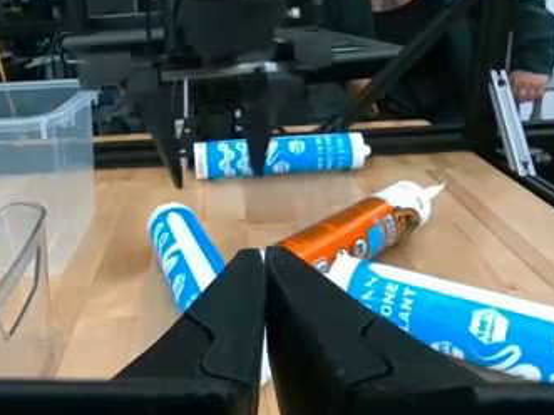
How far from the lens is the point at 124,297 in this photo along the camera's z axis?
458 mm

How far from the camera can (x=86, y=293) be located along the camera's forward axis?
460mm

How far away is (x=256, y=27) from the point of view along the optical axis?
1.117ft

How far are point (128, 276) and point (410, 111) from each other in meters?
0.587

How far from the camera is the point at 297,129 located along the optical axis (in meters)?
0.879

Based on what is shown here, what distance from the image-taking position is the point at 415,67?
85.1 centimetres

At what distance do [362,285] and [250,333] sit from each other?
1.124ft

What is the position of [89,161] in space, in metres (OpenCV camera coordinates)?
(-0.195, -0.048, 0.543)

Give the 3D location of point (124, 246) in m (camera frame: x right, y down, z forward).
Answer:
(-0.156, 0.040, 0.540)

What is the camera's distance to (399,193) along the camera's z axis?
0.544 m

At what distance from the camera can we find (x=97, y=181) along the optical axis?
0.720m

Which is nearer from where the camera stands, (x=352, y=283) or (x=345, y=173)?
(x=352, y=283)

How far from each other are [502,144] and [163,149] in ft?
1.889

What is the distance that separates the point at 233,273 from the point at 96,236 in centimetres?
50.9

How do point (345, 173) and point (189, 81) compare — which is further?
point (345, 173)

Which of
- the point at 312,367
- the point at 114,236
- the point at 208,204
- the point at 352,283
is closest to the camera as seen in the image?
the point at 312,367

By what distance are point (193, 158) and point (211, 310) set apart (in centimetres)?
68.3

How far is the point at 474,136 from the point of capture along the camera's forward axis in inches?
32.14

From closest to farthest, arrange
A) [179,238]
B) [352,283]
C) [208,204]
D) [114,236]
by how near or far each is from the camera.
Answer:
[352,283] < [179,238] < [114,236] < [208,204]

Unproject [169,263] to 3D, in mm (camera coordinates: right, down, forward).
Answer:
(-90, 46, 447)

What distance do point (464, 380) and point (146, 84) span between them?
334 mm

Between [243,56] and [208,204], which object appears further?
[208,204]

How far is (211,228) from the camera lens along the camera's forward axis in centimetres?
58.1
